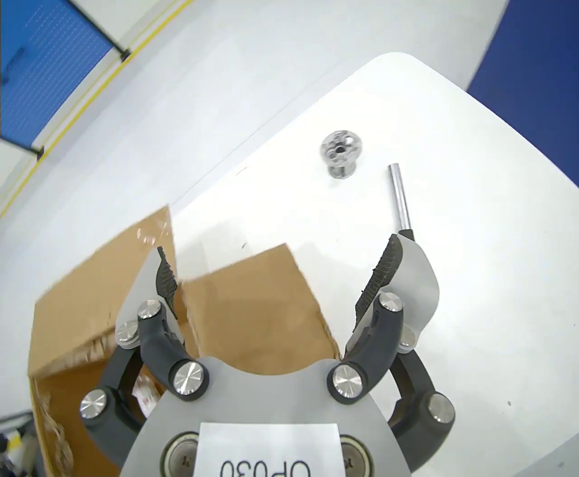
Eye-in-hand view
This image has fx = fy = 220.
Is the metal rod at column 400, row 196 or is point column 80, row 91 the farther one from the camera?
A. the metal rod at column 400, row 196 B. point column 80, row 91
B. point column 80, row 91
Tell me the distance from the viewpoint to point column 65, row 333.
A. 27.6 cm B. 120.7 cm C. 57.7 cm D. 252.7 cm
A. 27.6 cm
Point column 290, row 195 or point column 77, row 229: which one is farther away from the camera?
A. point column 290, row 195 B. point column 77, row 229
B. point column 77, row 229
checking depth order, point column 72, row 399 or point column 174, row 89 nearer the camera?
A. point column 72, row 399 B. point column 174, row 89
A. point column 72, row 399
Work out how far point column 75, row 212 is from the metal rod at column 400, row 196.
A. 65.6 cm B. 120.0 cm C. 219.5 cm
C. 219.5 cm
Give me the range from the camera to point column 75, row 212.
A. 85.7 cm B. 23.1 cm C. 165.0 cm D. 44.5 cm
C. 165.0 cm
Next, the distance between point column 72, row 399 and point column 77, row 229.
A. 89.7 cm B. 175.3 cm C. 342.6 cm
B. 175.3 cm
